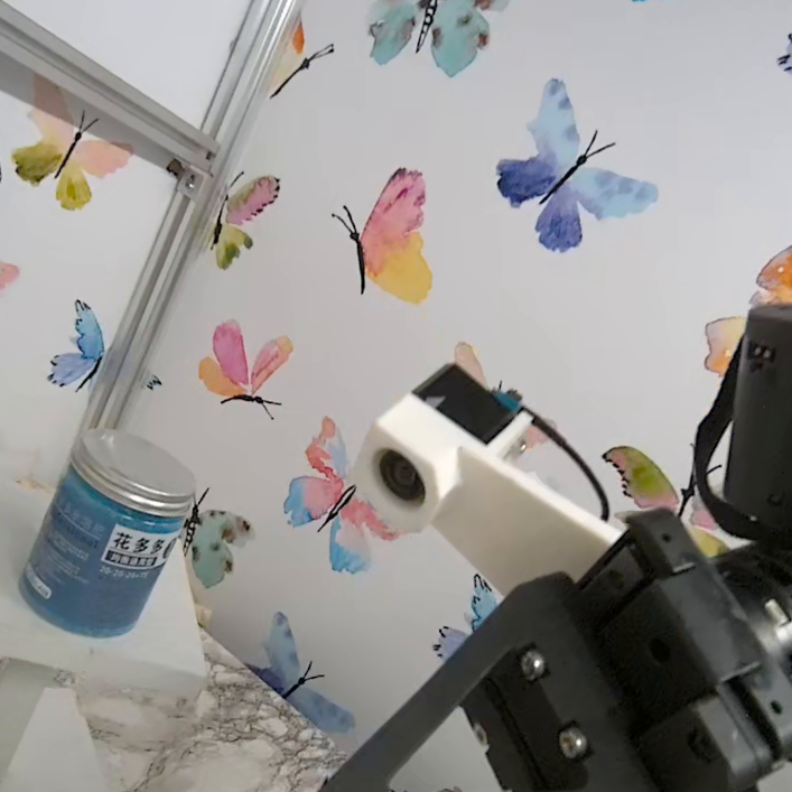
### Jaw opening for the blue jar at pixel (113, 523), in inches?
2.4 in, roughly.

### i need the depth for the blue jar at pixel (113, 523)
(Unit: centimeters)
About 36.4 cm.

